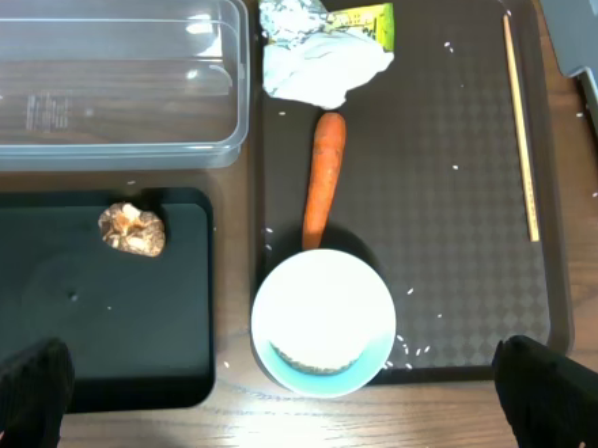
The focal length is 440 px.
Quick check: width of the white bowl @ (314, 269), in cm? 12.0 cm
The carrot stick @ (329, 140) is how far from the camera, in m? 0.411 m
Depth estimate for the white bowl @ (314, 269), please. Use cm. 37.4 cm
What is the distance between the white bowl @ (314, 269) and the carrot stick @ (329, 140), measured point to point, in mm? 121 mm
